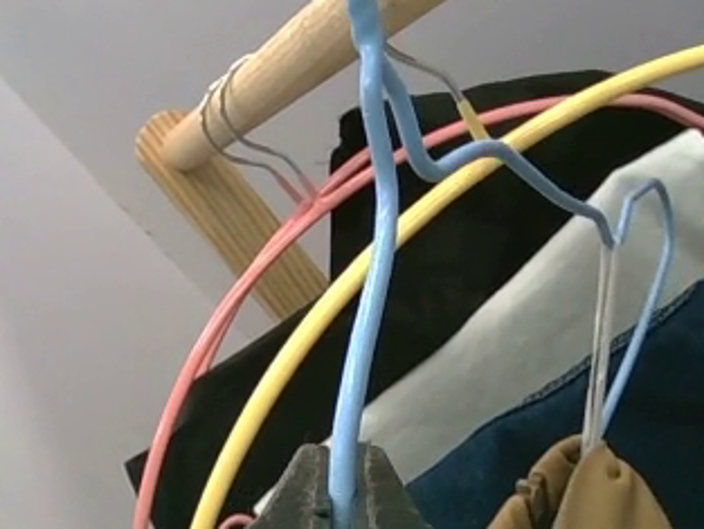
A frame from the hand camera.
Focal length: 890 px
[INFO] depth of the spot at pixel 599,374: 12.6 in
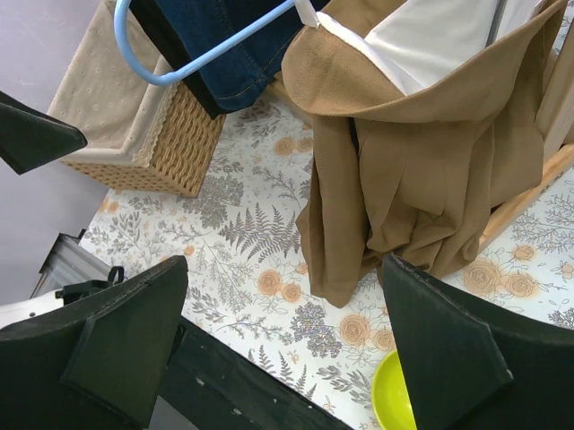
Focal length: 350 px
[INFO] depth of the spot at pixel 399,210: 13.9 in
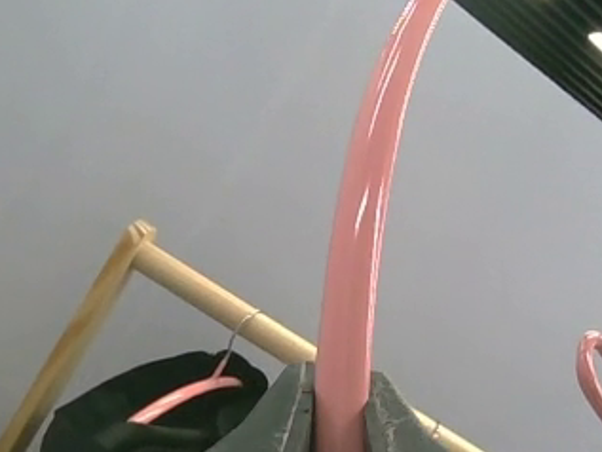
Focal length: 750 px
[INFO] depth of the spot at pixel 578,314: 39.1 in
